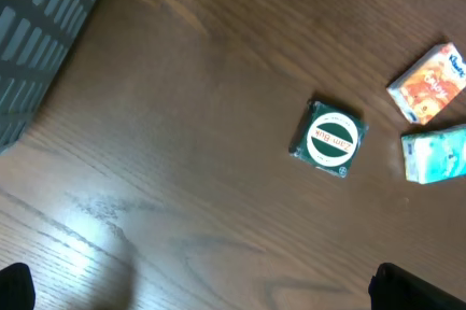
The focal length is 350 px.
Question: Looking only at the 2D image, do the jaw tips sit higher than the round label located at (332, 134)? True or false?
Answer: False.

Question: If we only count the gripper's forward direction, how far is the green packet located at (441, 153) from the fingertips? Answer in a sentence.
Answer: The fingertips would draw level with the green packet located at (441, 153) after a forward move of 26.3 centimeters.

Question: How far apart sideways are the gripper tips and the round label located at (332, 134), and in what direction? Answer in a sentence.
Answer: To line the gripper up with the round label located at (332, 134), it needs to move 13.7 centimeters right.

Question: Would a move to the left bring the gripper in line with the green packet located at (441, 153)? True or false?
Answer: False.

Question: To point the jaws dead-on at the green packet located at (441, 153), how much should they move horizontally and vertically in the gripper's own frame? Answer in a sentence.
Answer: To line the gripper up with the green packet located at (441, 153) in its own frame, it should move 25.7 centimeters right and 8.2 centimeters down.

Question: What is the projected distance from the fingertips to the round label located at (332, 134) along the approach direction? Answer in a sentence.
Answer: Depth-wise, along the approach, the round label located at (332, 134) lies in front of the fingers by 26.7 centimeters.

